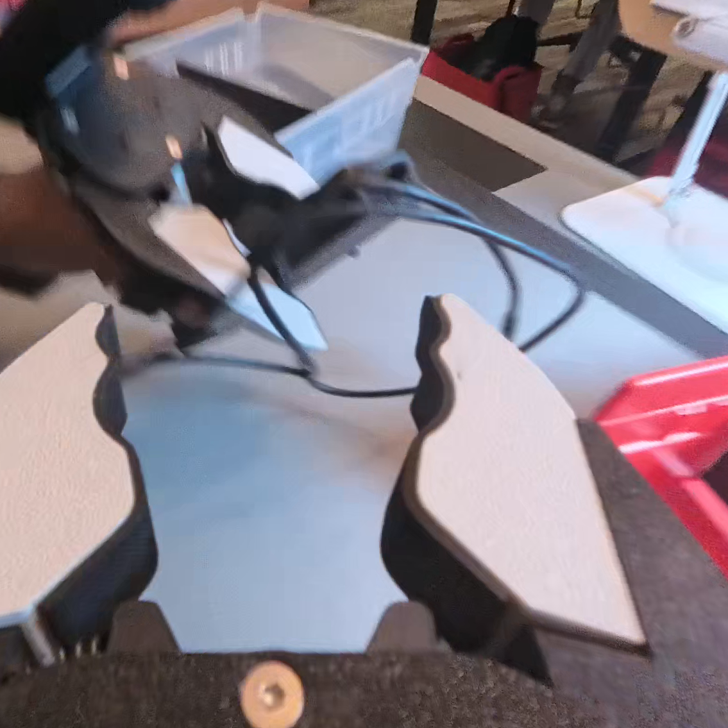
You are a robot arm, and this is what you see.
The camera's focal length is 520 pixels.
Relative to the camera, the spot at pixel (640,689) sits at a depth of 0.06m.
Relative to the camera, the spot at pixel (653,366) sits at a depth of 0.41m.
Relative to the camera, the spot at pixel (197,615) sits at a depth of 0.25m.
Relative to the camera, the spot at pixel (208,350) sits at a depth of 0.35m.
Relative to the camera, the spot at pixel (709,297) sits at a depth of 0.46m.
